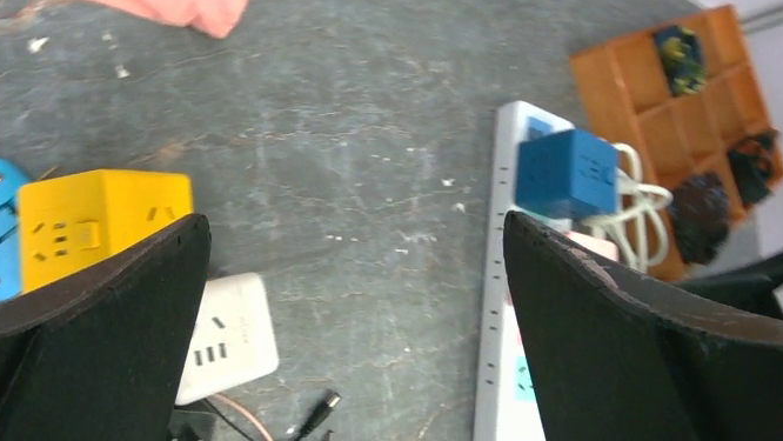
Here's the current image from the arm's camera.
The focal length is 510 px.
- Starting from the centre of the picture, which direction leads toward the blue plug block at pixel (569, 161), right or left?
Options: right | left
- right
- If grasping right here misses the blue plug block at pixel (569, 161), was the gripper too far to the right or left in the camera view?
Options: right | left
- left
